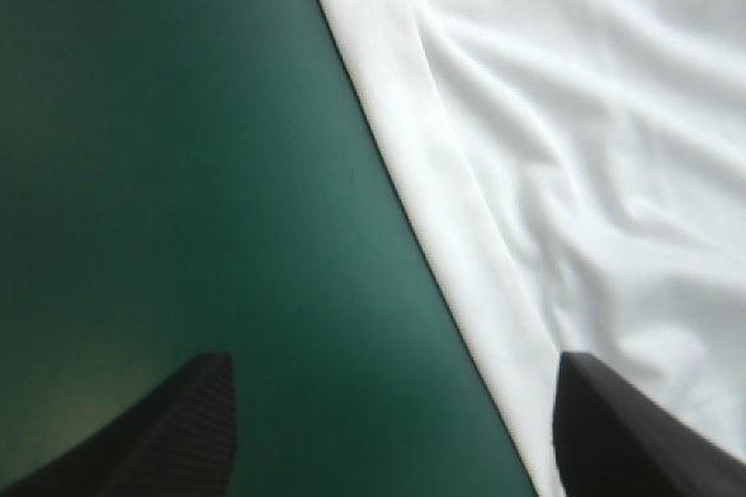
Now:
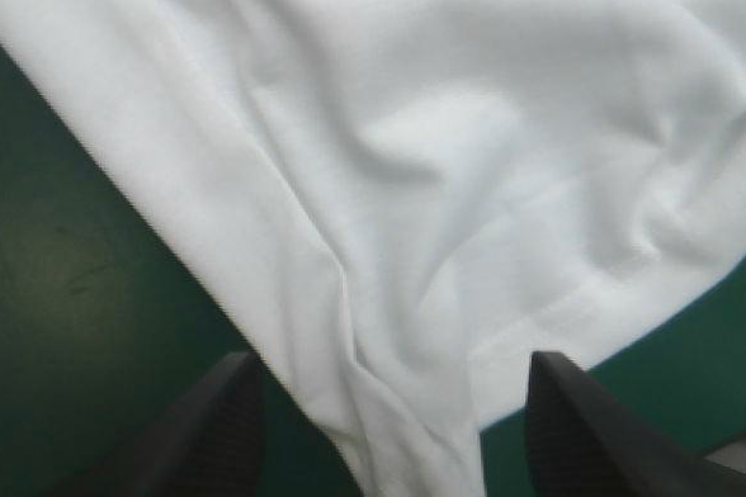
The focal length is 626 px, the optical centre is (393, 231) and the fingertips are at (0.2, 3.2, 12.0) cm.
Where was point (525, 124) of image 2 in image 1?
[708, 355]
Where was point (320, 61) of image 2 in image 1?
[598, 300]
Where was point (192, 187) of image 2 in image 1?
[512, 359]
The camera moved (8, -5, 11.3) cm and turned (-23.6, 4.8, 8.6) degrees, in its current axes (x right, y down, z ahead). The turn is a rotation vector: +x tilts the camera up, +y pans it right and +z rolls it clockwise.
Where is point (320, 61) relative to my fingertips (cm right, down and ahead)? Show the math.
Same point in image 1: (598, 300)
Lens distortion: small
With the camera's turn undone = (598, 300) rotated by (23.6, -4.8, -8.6) degrees = (538, 9)
Shift in x = 538 - 320 = 218 px
Pixels from centre = 538 - 393 = 145 px
Depth = (focal length * move right - pixels from centre * move ahead) / shift = (626 * 8 - 145 * 11.3) / 218 = (5008 - 1638.5) / 218 = 3369.5 / 218 = 15.5 cm
Right of the camera = (x - centre x) * depth / focal length = (320 - 393) * 15.5 / 626 = -1.8 cm
Down from the camera = (y - centre y) * depth / focal length = (61 - 231) * 15.5 / 626 = -4.2 cm
From the fingertips = (right, down, depth) - fingertips = (-1.8, -4.2, 15.5) - (0.2, 3.2, 12.0) = (-2.0, -7.4, 3.5) cm
Between the fingers? no
